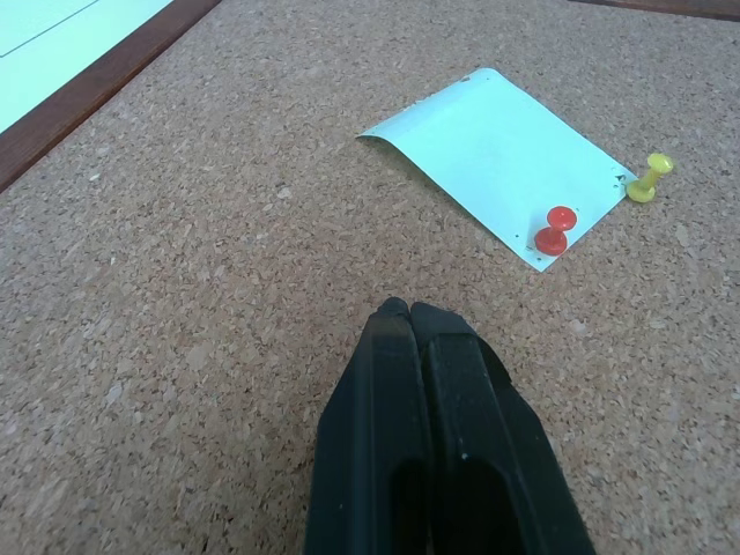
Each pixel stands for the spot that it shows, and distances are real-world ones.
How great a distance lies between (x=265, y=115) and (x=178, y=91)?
0.119ft

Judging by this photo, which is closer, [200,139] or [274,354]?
[274,354]

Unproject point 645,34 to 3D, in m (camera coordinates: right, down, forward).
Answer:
(0.117, -0.106, 0.190)

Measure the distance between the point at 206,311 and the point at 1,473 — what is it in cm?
4.9

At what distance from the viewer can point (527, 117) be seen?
154 millimetres

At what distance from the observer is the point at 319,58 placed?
0.175m

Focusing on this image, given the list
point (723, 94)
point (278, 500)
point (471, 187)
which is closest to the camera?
point (278, 500)

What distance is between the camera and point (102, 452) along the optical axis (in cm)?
8.9

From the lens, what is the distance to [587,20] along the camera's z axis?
197mm

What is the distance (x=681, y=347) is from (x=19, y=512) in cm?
14.0

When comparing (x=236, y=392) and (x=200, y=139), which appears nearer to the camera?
(x=236, y=392)

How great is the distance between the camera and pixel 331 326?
0.106m

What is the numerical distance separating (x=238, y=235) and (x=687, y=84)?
6.77 inches

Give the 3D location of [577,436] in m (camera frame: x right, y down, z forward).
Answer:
(0.042, 0.031, 0.091)

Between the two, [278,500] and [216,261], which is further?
[216,261]

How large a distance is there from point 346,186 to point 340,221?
1.4cm

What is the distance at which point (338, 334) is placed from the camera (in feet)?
0.343

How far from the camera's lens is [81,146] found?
0.143 metres

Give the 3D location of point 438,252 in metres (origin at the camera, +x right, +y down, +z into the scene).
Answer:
(0.018, -0.008, 0.119)

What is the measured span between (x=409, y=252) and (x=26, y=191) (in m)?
0.113

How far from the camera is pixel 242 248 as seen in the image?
0.391 feet

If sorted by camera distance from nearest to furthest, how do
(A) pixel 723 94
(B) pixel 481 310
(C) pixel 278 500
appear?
(C) pixel 278 500 → (B) pixel 481 310 → (A) pixel 723 94

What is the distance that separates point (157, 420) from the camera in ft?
0.305
